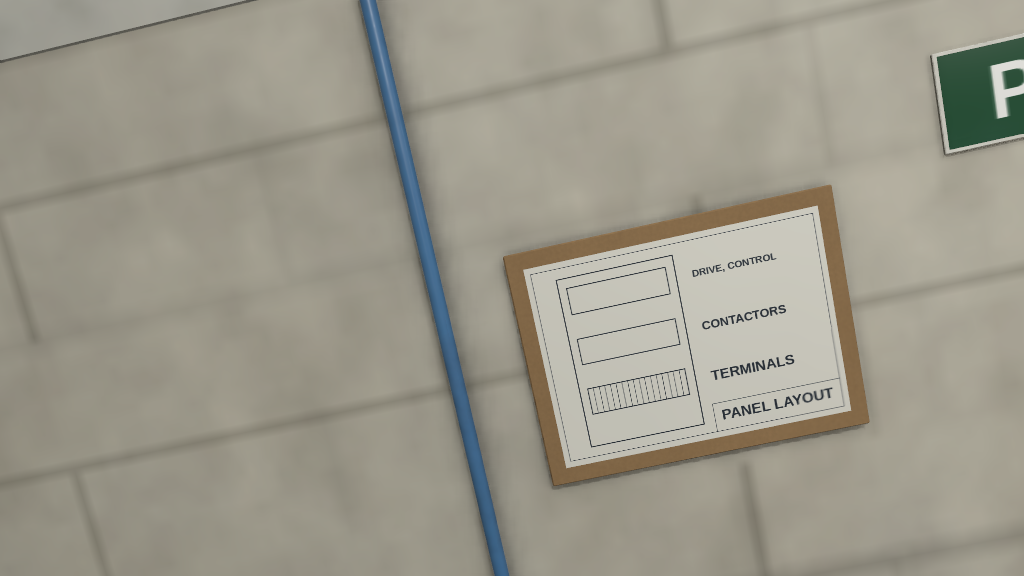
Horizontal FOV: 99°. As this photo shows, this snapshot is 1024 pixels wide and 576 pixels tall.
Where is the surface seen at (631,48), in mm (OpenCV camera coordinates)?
(167, -334, 615)

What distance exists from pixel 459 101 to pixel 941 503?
0.926m

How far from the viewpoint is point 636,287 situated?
629 mm

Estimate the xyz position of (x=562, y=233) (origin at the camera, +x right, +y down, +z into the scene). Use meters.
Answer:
(0.073, -0.079, 0.637)

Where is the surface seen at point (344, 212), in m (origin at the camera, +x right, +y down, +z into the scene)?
(-0.243, -0.110, 0.640)

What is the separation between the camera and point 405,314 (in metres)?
0.650

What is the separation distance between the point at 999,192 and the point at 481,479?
83.9 centimetres

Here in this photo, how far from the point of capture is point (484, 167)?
631mm

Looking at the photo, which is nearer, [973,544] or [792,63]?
[792,63]

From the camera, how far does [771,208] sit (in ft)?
2.025

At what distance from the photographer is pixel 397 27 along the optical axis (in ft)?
2.027

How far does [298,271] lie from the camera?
25.51 inches

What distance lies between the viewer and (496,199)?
635mm

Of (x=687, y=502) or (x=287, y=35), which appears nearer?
(x=287, y=35)

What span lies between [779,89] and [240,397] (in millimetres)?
900

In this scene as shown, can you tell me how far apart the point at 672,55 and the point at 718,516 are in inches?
26.66

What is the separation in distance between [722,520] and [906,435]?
297 mm

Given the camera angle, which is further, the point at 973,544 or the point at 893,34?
the point at 973,544

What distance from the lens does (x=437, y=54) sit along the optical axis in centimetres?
62.0

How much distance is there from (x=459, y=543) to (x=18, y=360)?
72.3 cm

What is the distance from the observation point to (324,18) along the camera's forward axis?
61.9cm
